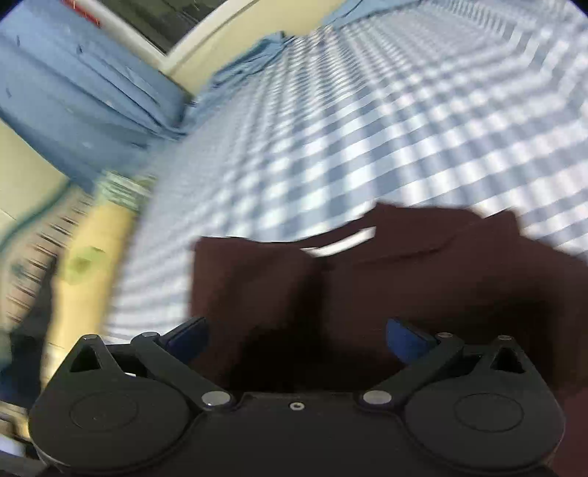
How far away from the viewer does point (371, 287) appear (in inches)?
7.89

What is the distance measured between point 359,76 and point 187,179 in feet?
1.56

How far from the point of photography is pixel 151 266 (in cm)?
54.2

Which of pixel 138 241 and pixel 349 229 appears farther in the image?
pixel 138 241

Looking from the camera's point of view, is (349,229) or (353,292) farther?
(349,229)

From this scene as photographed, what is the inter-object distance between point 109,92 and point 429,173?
113.5cm

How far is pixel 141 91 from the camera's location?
0.78 meters

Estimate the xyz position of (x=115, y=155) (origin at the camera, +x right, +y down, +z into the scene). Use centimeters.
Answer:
(-97.3, -52.6, 117.0)

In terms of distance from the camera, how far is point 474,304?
0.478 feet

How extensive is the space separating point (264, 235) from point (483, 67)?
1.267 ft

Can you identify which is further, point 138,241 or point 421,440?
point 138,241

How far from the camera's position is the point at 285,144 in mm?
421

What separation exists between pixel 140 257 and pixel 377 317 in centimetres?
63.5

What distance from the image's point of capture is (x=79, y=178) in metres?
1.20

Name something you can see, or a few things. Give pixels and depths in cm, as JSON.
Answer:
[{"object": "shirt", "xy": [404, 286], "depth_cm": 18.9}]

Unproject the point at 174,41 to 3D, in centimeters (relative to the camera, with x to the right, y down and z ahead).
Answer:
(-54.3, -93.8, 85.0)

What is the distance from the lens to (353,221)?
261 mm

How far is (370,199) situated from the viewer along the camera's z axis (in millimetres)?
267
